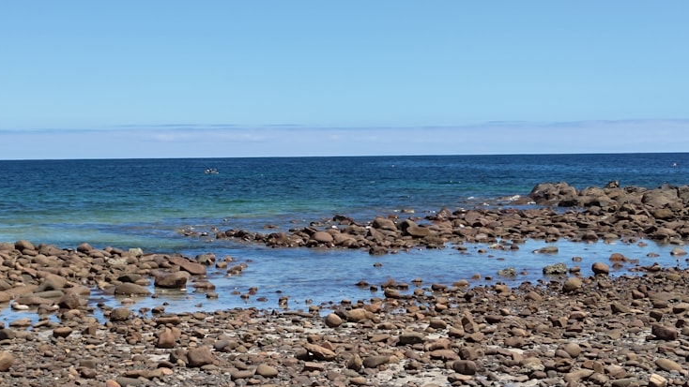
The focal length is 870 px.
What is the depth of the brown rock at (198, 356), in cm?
1025.0
